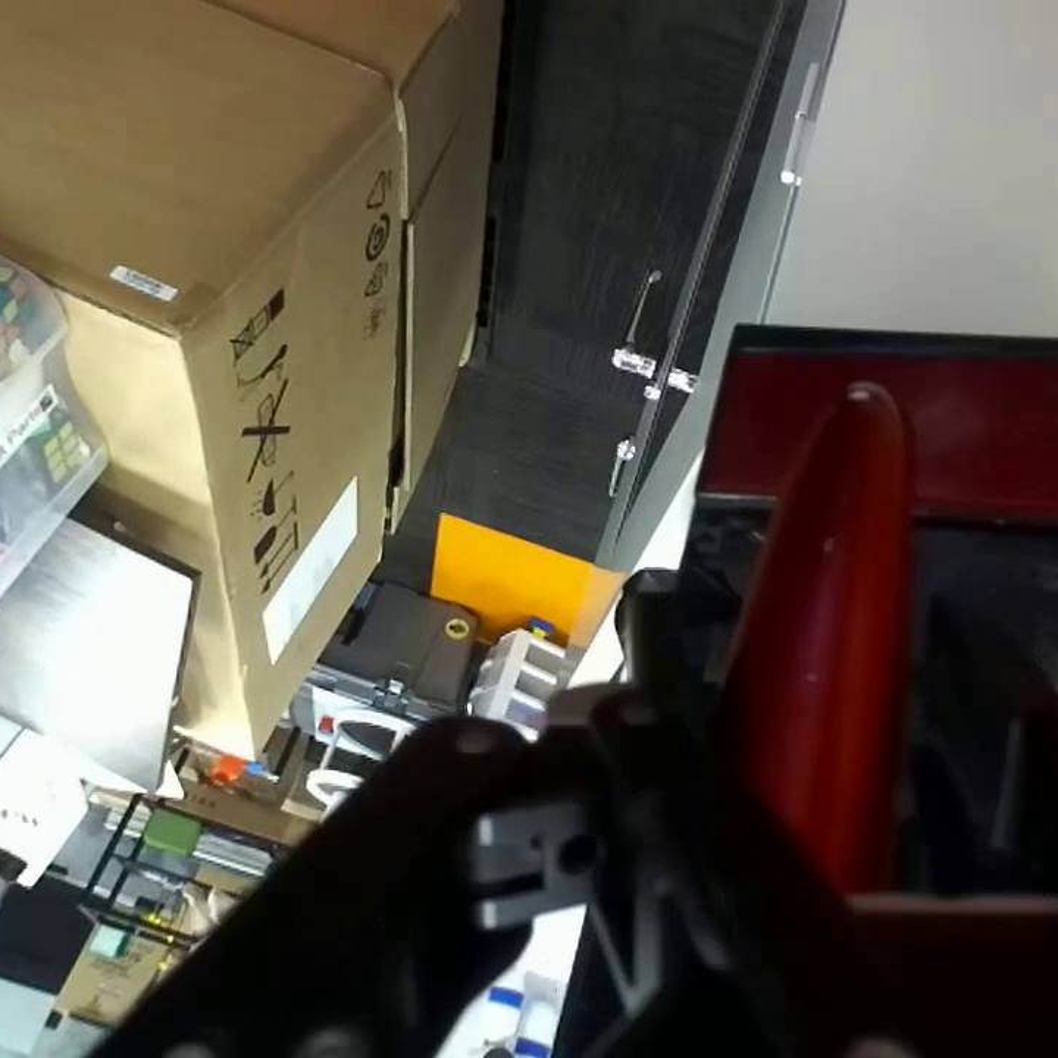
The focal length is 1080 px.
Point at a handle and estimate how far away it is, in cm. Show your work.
Pixel: (833, 691)
Edges: (740, 629), (906, 641)
Span in pixels = sqrt((906 - 740)^2 + (641 - 629)^2) = 166 px
Real span: about 2.5 cm
Distance = focal length * real span / span in pixels = 1080 * 2.5 / 166 = 16.3 cm
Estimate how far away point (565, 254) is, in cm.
180.7
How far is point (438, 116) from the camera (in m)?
1.15
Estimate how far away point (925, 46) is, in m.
0.38
